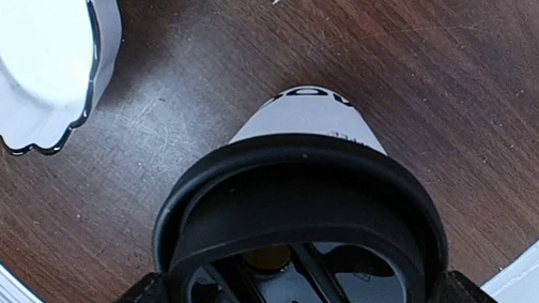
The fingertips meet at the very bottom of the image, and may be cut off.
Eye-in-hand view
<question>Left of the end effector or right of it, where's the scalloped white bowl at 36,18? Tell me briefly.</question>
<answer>That's left.</answer>
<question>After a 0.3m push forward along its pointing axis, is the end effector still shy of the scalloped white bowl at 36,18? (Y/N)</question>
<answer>N.</answer>
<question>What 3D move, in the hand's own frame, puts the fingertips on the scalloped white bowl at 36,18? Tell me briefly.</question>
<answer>Shift 0.162m to the left, 0.063m up and 0.122m forward.</answer>
